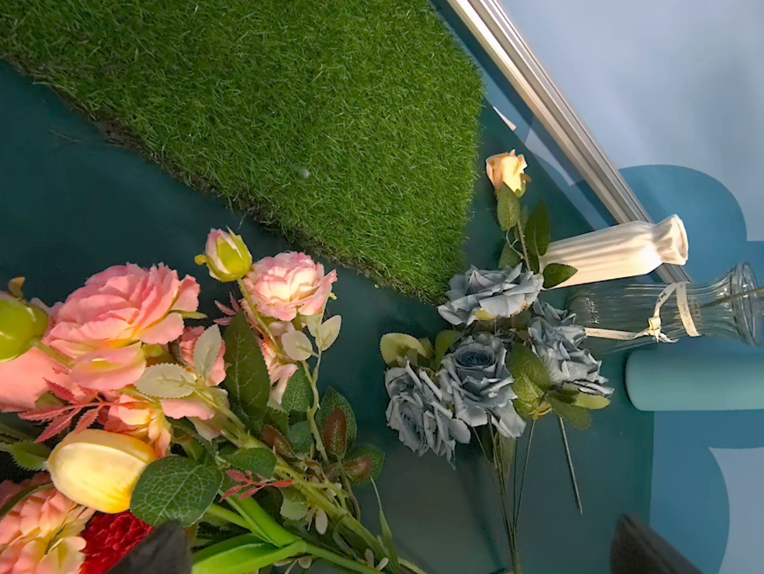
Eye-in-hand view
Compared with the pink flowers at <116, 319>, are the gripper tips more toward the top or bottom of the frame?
Bottom.
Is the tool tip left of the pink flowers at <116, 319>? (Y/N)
N.
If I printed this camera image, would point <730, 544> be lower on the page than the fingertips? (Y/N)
Y.
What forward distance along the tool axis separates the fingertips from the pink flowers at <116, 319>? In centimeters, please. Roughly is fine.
10 centimeters.
